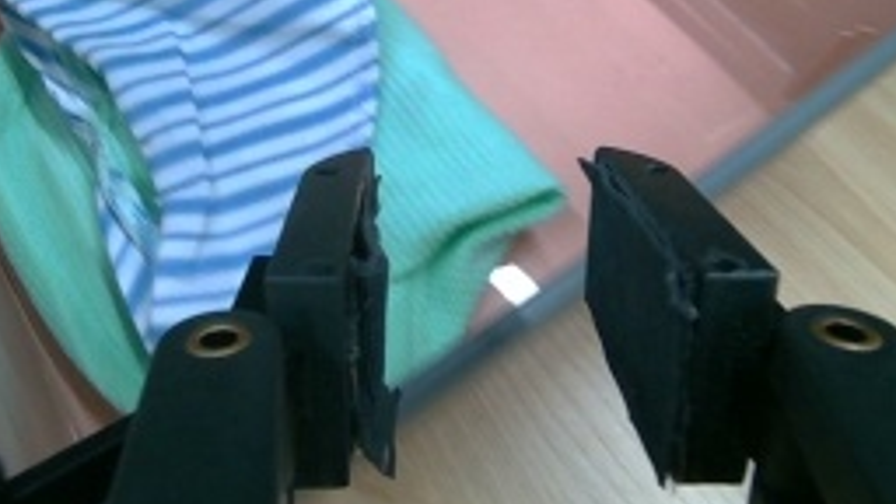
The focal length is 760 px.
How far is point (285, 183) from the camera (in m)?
0.20
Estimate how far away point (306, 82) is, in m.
0.22
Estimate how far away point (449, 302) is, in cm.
20.5
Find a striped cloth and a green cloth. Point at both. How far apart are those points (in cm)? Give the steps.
Striped cloth: pixel (190, 29), depth ≈ 22.7 cm
Green cloth: pixel (467, 190), depth ≈ 20.5 cm
Difference across the image ≈ 9.4 cm
Depth difference = 22.7 - 20.5 = 2.2 cm
Total distance = √(difference across the image² + depth difference²) = √(9.4² + 2.2²) = 9.7 cm
